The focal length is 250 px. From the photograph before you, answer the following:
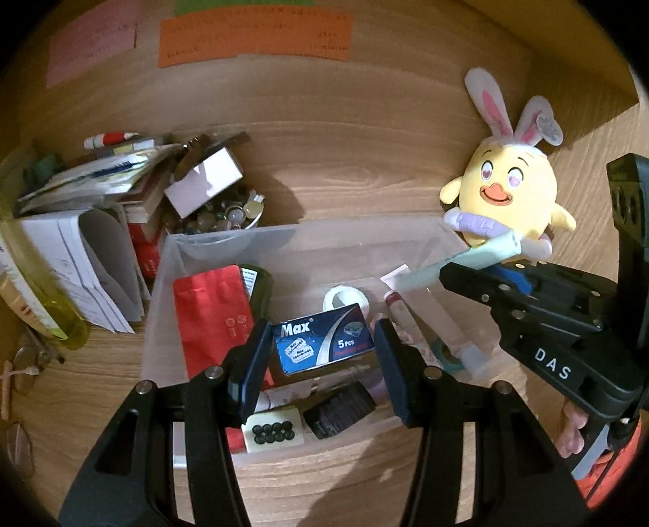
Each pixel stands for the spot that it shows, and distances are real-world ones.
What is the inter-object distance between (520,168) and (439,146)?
127 millimetres

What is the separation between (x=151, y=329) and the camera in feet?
0.37

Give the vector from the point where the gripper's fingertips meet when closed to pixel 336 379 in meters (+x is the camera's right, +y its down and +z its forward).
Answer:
(0.008, 0.044, 0.024)

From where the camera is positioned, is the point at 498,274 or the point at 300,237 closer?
the point at 498,274

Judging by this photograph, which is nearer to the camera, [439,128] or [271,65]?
[271,65]

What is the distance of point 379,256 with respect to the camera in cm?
25.1

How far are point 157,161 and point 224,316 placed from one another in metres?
0.14

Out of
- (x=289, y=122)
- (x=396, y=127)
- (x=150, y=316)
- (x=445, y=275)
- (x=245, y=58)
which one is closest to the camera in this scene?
(x=150, y=316)

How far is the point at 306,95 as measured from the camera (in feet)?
0.76

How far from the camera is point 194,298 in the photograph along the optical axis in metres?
0.16

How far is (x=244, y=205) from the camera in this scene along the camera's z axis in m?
0.24

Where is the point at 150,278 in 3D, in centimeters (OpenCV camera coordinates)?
(-18.3, 1.7, 21.6)

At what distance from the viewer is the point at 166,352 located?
119mm

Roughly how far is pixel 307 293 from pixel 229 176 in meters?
0.13

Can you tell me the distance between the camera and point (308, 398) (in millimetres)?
139

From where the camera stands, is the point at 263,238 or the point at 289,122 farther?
the point at 289,122

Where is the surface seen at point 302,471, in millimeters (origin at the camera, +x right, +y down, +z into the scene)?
(-15, 145, 127)

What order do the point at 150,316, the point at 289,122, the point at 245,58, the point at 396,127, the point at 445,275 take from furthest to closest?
1. the point at 396,127
2. the point at 289,122
3. the point at 245,58
4. the point at 445,275
5. the point at 150,316

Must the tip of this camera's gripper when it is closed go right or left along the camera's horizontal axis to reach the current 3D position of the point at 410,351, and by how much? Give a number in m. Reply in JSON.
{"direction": "right", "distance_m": 0.037}

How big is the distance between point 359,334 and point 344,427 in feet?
0.22

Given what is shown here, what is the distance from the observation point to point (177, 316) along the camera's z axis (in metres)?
0.15

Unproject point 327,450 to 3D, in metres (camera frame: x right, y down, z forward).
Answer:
(0.003, 0.134, 0.141)

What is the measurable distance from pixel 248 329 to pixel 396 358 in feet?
0.34

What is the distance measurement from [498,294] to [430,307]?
11.6cm

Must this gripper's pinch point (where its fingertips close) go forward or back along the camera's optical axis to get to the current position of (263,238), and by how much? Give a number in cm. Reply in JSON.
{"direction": "forward", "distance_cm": 6.2}

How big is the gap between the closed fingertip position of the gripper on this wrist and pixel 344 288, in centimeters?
8.8

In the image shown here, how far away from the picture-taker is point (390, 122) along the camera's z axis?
0.894ft
